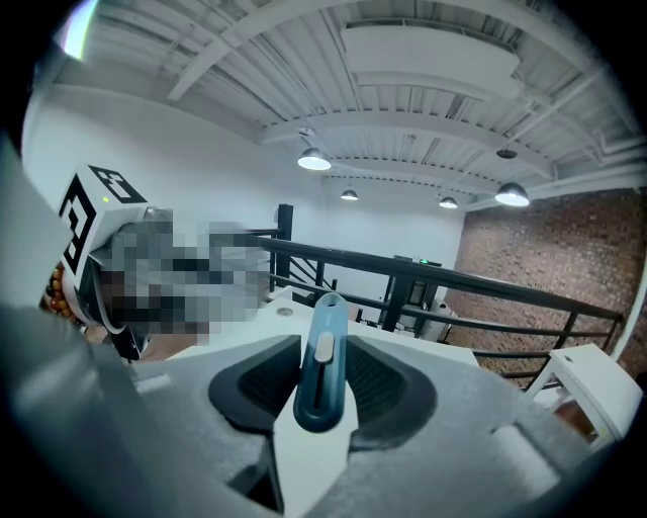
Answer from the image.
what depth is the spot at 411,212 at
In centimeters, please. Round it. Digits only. 516
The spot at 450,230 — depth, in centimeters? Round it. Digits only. 484
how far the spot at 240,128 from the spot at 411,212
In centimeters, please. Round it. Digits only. 578
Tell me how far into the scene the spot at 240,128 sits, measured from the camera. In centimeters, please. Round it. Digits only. 213
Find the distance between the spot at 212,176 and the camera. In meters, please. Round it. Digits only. 2.07
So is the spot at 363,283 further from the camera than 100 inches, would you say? yep
